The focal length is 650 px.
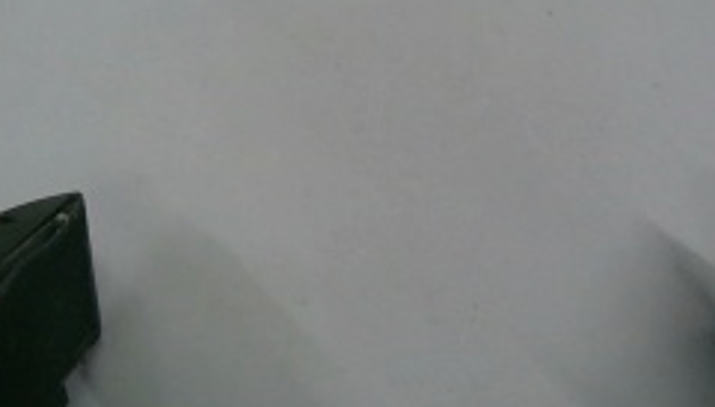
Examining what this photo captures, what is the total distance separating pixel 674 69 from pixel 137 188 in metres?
0.10

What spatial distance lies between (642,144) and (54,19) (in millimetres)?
109

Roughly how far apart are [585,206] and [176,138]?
2.74 inches

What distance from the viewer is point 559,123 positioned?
11.1 cm

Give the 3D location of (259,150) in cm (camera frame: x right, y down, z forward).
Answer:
(-1.7, -0.9, 11.0)

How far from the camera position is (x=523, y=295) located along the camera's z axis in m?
0.10

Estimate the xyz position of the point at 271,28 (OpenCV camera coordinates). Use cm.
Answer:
(-1.6, -3.3, 11.9)

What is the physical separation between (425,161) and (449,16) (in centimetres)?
3.1

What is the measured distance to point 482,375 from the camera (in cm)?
9.6

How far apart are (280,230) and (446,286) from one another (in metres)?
0.03

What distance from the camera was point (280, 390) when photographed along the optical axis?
0.10 m

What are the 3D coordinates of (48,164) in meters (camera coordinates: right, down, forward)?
(-0.052, -0.007, 0.109)

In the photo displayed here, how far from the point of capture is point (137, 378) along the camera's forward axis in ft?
0.32

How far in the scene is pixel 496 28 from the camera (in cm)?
11.9

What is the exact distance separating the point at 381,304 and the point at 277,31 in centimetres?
5.4

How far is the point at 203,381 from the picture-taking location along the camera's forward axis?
0.10m

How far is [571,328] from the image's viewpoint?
0.10 metres

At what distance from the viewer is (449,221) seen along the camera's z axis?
0.10m
